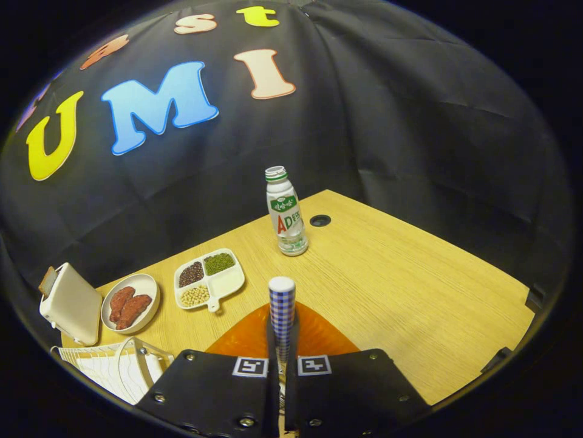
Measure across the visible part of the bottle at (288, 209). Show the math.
True span ≈ 5.1 cm
Edge pixels: (270, 214), (299, 207)
Span in pixels = √((299 − 270)² + (214 − 207)²) = 30 px
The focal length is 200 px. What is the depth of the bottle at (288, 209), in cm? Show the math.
Distance = focal length × true span / span in pixels = 200 × 5.1 / 30 = 34.0 cm
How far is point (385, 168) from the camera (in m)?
0.647
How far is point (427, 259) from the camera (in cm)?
28.6
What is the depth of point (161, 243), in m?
0.553
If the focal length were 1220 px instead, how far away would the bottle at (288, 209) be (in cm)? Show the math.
Distance = focal length × true span / span in pixels = 1220 × 5.1 / 30 = 207.4 cm
